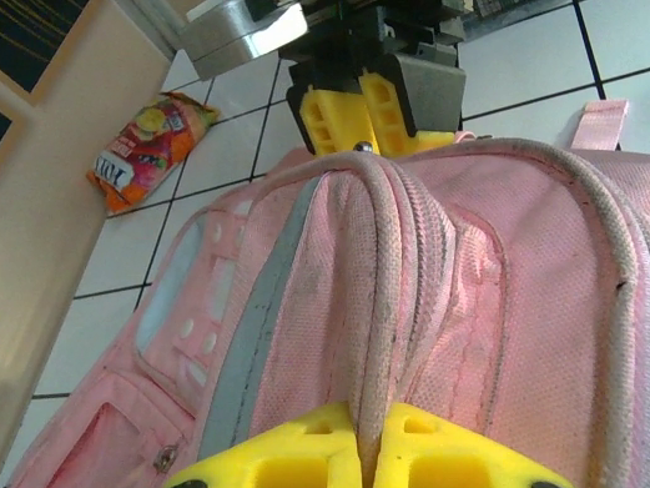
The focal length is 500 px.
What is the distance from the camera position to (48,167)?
0.554m

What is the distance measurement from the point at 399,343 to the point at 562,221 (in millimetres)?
52

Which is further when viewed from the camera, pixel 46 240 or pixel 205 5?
pixel 46 240

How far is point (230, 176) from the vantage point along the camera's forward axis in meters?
0.492

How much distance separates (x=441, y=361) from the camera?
3.65 inches

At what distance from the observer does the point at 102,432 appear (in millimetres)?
293

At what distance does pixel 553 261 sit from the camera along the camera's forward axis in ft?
0.338

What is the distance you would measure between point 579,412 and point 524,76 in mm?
350

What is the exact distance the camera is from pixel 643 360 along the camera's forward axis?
83 millimetres

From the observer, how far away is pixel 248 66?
1.948 ft

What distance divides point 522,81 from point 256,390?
352 mm

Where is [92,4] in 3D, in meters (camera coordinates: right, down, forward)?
(-0.299, -0.309, 0.653)

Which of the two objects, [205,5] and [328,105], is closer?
[205,5]

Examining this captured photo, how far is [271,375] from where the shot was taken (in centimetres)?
10.8

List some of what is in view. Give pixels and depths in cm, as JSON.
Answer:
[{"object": "student bag", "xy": [540, 325], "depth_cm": 9.6}]

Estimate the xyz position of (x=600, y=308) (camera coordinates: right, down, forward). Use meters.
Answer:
(0.053, 0.013, 0.092)

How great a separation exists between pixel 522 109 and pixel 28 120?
502 millimetres

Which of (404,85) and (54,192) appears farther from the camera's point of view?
(54,192)
